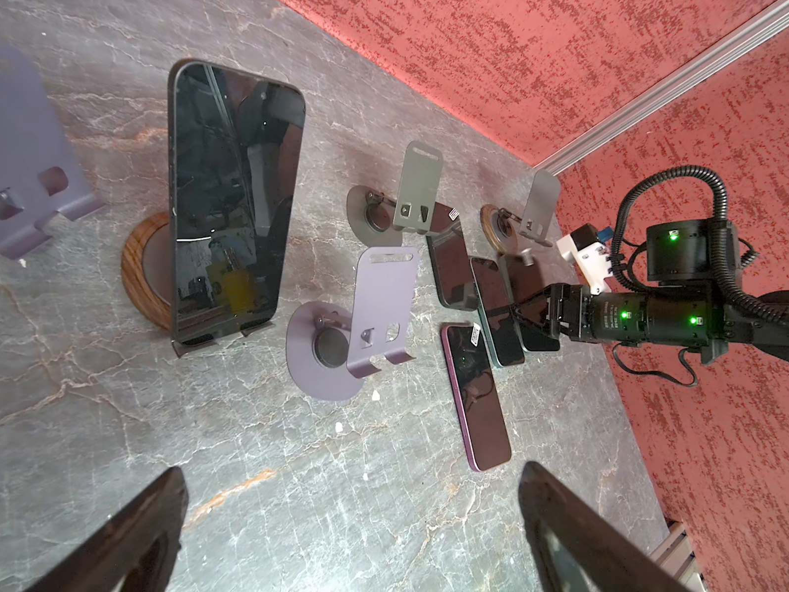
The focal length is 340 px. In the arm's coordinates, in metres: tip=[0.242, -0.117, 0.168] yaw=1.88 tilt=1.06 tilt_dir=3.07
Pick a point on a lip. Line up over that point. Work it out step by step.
Lip: at (186, 351)
Spot straight below the gripper: (205, 482)
Error right in the image: about -0.031 m
Error up in the image: about 0.068 m
Image right, in the arm's axes = (cos(yaw), sin(yaw)) = (cos(1.88), sin(1.88)) = (-0.304, 0.953)
Image up, in the arm's axes = (-sin(yaw), cos(yaw)) = (-0.953, -0.304)
Move = error right * image right + error up * image up = -0.031 * (-0.304, 0.953) + 0.068 * (-0.953, -0.304) = (-0.055, -0.050) m
New position = tip + move = (0.242, -0.117) + (-0.055, -0.050) = (0.187, -0.167) m
Distance to move = sqrt((-0.055)^2 + (-0.050)^2) = 0.074 m
Lined up to begin with (within 0.02 m)? 0.074 >= 0.02, so no
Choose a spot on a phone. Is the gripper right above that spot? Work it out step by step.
Phone: at (231, 202)
Spot straight below the gripper: (205, 482)
Error right in the image: about -0.034 m, after correcting for the viewing angle (in raw pixels, the point is right of the landing spot)
Error up in the image: about 0.128 m
Image right, in the arm's axes = (cos(yaw), sin(yaw)) = (cos(1.88), sin(1.88)) = (-0.304, 0.953)
Image up, in the arm's axes = (-sin(yaw), cos(yaw)) = (-0.953, -0.304)
Move = error right * image right + error up * image up = -0.034 * (-0.304, 0.953) + 0.128 * (-0.953, -0.304) = (-0.112, -0.071) m
New position = tip + move = (0.242, -0.117) + (-0.112, -0.071) = (0.130, -0.188) m
Distance to move = sqrt((-0.112)^2 + (-0.071)^2) = 0.133 m
Lined up (within 0.02 m)? 0.133 >= 0.02, so no
